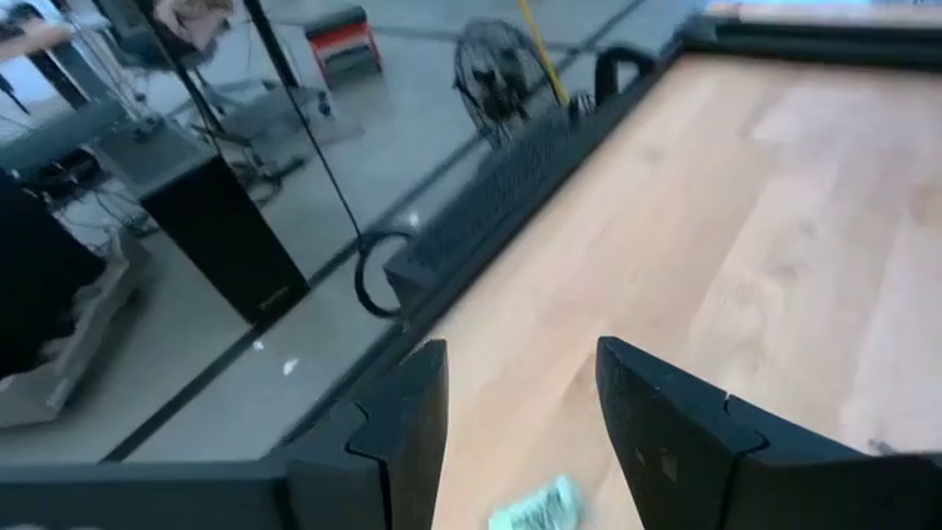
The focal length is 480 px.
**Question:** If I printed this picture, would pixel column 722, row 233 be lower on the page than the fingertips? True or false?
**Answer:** false

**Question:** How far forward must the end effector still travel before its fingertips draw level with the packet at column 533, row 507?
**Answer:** 11 cm

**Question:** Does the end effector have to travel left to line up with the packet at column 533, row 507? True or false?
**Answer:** false

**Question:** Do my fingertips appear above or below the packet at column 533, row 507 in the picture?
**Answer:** above

